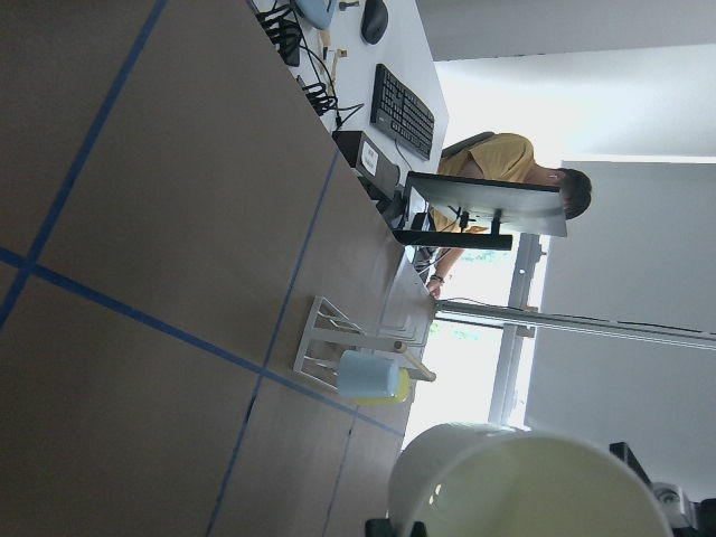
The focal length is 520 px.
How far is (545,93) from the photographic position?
95.21 inches

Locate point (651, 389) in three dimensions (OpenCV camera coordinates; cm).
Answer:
(132.8, 53.7, 235.3)

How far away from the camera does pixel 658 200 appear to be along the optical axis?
261.5 centimetres

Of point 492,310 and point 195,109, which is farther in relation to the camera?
point 492,310

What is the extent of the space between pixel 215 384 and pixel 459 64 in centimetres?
206.3

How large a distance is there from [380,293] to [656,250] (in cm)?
188.8

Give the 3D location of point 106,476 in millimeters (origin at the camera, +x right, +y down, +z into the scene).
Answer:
(-283, 230, 584)

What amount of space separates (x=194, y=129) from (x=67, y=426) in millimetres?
366

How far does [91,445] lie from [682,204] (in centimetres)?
281.8

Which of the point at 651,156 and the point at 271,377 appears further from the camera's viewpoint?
the point at 651,156

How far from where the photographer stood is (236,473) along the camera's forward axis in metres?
0.816

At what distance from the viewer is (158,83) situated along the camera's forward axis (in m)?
0.581

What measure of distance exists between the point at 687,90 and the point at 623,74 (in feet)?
0.911

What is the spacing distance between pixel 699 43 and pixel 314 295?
6.348 feet

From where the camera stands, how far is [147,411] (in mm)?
633

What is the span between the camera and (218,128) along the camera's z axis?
0.693m

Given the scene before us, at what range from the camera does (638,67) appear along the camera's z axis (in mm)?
2138

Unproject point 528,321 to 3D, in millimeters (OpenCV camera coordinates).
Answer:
(478, 141, 1462)

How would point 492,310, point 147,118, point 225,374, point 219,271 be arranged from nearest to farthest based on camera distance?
point 147,118 < point 219,271 < point 225,374 < point 492,310

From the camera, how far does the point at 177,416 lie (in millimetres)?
688

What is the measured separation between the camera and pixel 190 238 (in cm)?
67.0

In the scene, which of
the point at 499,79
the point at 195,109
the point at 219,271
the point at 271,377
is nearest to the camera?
the point at 195,109

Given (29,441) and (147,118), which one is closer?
(29,441)
